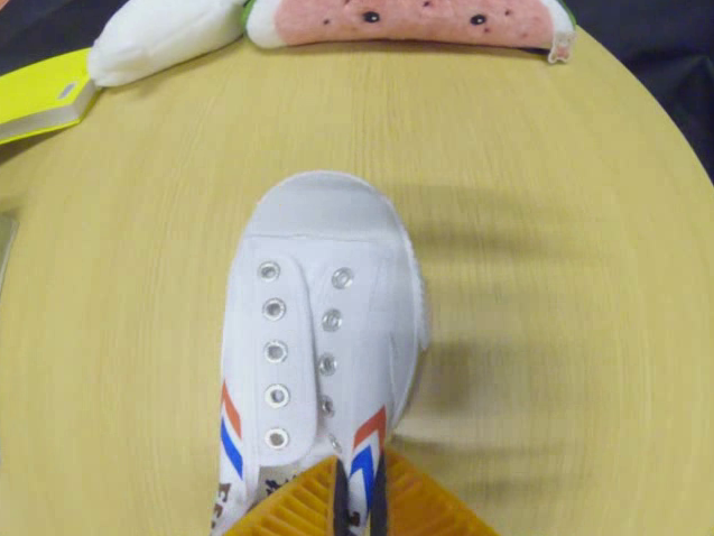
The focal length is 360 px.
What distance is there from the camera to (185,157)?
242mm

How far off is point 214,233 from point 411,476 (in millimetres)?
184

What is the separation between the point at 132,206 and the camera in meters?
0.225

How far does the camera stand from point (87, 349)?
18.0 centimetres

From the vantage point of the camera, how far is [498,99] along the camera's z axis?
0.840 feet

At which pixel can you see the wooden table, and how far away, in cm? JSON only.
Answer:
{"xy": [586, 236], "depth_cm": 19.9}

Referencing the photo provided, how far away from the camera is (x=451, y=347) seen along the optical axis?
17.3 cm

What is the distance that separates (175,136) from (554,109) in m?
0.320

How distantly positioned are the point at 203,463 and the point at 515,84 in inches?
15.85

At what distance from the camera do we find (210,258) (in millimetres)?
202

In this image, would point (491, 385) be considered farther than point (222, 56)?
No

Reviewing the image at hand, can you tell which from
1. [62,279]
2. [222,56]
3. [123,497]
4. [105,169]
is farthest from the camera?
[222,56]

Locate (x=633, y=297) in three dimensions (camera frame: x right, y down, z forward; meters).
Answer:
(0.177, 0.015, 0.180)

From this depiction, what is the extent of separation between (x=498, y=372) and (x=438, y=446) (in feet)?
0.172

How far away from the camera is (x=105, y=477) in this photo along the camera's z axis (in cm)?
14.3

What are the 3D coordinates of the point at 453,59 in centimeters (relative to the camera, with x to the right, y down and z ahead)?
(9.0, -23.5, 28.3)

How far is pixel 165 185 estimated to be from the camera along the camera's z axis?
0.758 feet
